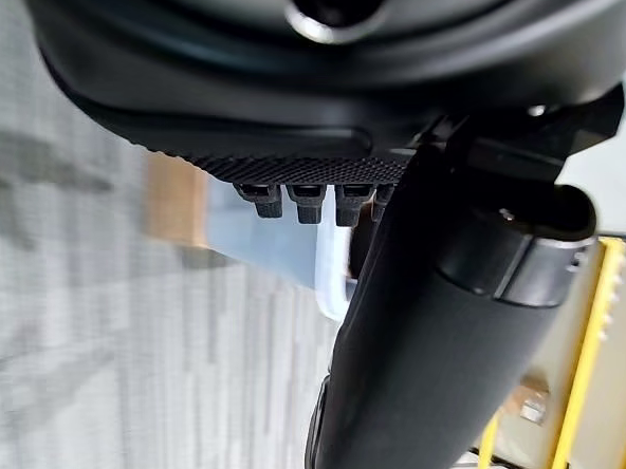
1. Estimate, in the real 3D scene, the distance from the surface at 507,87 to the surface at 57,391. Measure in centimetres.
79.1 cm
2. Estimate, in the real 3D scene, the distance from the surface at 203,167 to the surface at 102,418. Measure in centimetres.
78.7 cm
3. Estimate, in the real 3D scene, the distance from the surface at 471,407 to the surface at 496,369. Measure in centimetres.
1.1 cm
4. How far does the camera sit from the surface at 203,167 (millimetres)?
98 mm
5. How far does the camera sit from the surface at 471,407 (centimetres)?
6.4 cm
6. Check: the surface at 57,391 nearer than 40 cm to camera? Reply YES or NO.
NO
